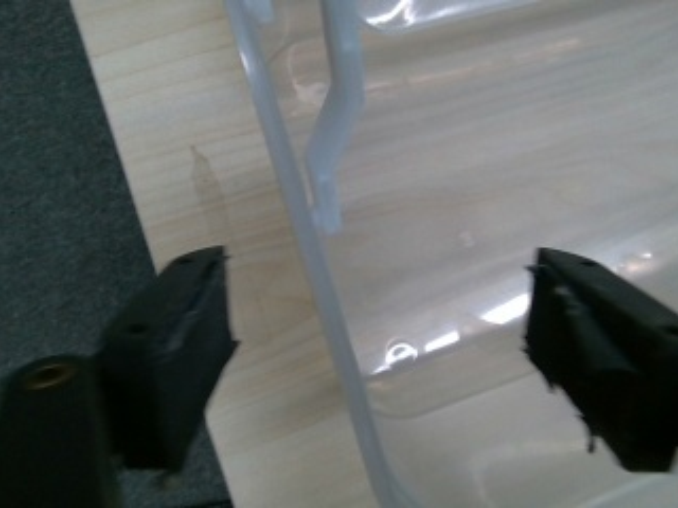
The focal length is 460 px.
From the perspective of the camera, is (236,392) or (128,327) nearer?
(128,327)

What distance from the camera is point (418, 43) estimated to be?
0.701ft

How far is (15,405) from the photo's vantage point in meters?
0.06

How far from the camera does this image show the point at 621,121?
0.736 feet

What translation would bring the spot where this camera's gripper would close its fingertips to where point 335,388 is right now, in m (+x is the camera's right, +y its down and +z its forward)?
(-0.012, 0.051, 0.087)

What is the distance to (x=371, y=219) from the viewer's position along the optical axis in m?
0.21

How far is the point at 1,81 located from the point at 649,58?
2.992 feet

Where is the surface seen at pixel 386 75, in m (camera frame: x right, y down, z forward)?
(0.022, -0.082, 0.211)

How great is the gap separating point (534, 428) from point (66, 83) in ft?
2.85

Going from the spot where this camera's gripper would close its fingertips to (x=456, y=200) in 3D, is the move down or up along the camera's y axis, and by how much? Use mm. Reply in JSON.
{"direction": "up", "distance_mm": 32}

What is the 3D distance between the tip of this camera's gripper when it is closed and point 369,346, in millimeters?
96

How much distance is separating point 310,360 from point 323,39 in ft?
0.47

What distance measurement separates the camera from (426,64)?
0.21 meters

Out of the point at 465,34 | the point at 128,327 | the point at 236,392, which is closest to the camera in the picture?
the point at 128,327

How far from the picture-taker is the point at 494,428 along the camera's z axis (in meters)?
0.21

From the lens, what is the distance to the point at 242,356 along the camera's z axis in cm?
19.7

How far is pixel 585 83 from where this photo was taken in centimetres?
22.3

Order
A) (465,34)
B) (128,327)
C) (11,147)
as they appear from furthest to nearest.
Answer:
(11,147), (465,34), (128,327)

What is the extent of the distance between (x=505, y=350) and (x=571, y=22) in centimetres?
16.4

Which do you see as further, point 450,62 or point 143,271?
point 143,271

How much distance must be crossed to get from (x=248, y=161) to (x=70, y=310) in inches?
27.36

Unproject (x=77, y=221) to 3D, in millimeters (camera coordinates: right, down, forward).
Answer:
(-435, -55, 763)

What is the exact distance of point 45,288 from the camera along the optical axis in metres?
0.75

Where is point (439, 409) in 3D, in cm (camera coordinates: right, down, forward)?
(4.5, 7.0, 20.5)

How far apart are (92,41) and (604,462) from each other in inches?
11.78

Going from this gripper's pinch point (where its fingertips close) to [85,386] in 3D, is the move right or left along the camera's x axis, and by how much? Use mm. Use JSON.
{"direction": "left", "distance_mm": 47}

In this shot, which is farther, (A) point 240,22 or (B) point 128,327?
(A) point 240,22
